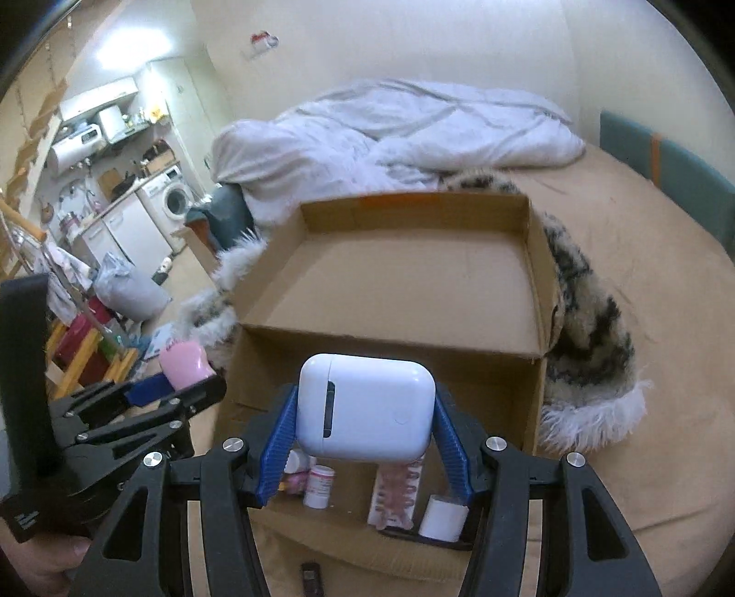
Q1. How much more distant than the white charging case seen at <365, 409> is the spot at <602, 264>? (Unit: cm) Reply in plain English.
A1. With the white charging case seen at <365, 409> set to zero depth, the spot at <602, 264> sits at 30.4 cm.

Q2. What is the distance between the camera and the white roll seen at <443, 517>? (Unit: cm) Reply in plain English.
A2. In camera coordinates, the white roll seen at <443, 517> has a depth of 21.3 cm.

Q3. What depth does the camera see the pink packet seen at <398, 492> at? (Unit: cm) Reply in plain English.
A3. The pink packet seen at <398, 492> sits 23.5 cm from the camera.

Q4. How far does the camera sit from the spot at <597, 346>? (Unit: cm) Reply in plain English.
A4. The spot at <597, 346> has a depth from the camera of 23.2 cm.

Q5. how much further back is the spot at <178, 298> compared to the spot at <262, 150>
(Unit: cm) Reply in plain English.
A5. Subtracting the depth of the spot at <262, 150> from that of the spot at <178, 298> gives 120.5 cm.

